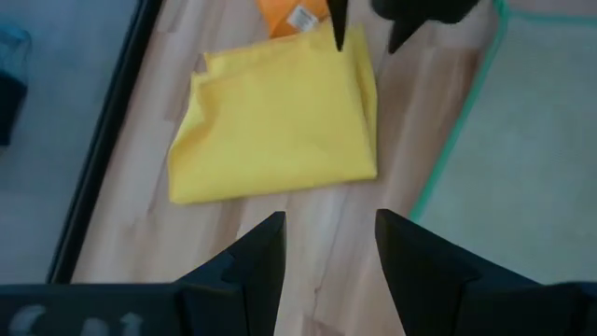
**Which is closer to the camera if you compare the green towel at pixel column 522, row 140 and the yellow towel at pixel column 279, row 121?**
The green towel, it seems.

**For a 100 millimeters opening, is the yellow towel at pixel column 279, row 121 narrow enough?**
No.

